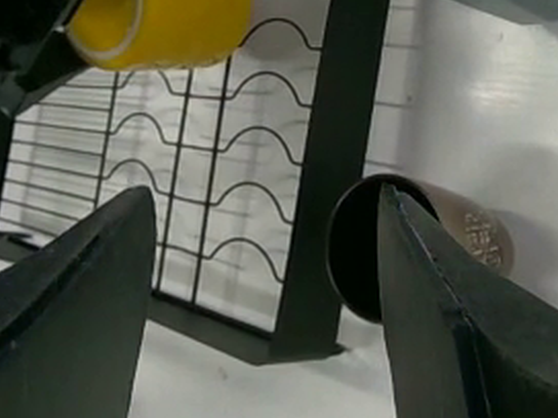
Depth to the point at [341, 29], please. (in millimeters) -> 424mm
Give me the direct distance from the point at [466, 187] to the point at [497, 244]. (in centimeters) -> 5.2cm
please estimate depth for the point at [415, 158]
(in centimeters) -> 45.9cm
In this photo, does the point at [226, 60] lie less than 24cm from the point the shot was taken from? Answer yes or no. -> no
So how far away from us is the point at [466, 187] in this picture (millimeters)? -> 436mm
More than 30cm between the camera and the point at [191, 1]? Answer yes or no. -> yes
